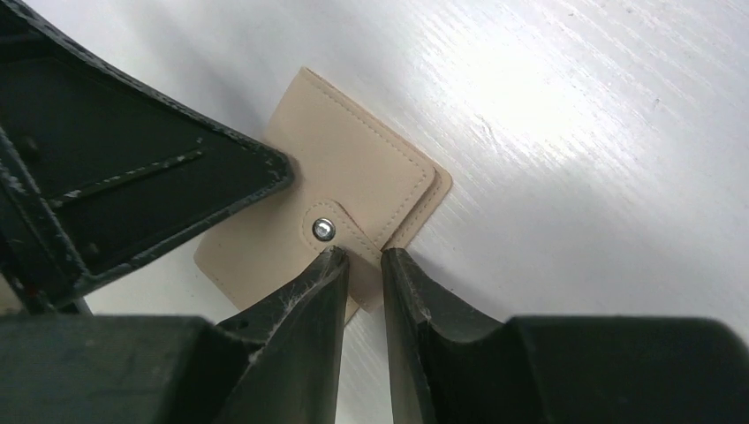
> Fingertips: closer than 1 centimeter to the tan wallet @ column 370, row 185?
No
